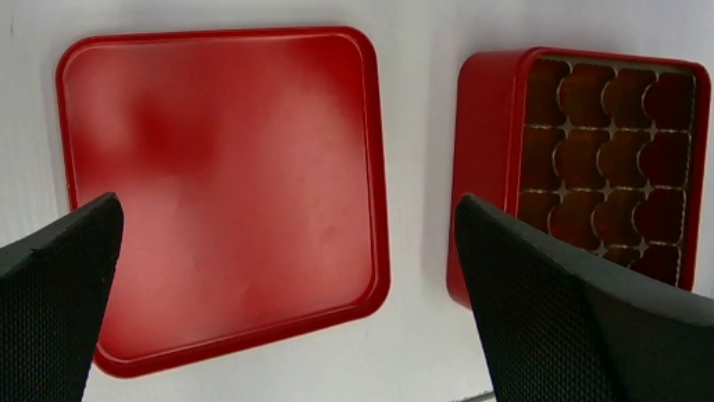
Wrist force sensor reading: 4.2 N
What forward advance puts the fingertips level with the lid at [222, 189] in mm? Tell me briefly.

101 millimeters more.

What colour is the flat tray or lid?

red

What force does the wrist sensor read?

The wrist force sensor reads 4.2 N.

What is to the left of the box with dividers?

a flat tray or lid with a raised rim

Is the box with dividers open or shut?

The box with dividers is open.

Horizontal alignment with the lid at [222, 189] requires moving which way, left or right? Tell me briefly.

Left, no doubt.

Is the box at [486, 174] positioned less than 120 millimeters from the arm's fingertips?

No

